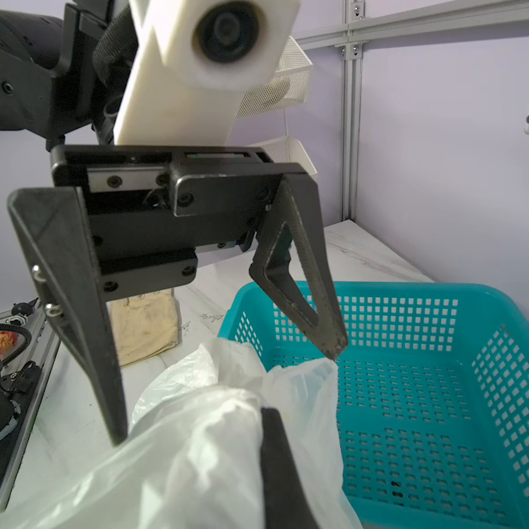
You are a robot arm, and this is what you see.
> If you want to line up with the teal basket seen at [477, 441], is it a left or a right move? Reply in plain English.
The answer is right.
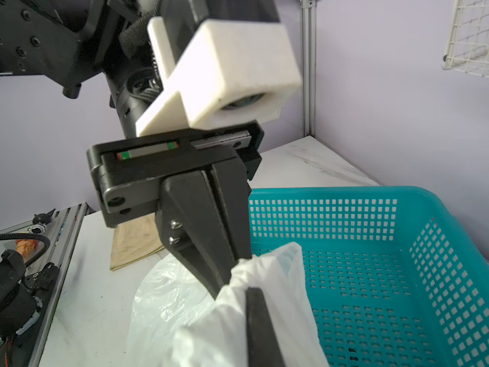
> If you want to line up with the teal basket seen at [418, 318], is it a left or a right move? Reply in plain English.
The answer is right.
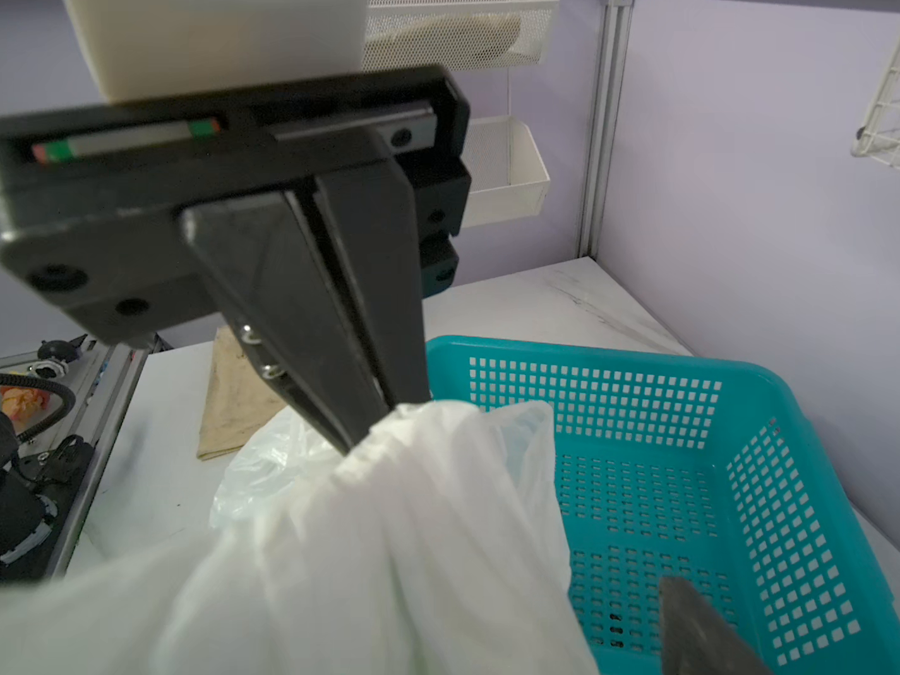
> If you want to line up with the bag seen at [367, 618], is it a left or a right move? Reply in plain English.
The answer is left.
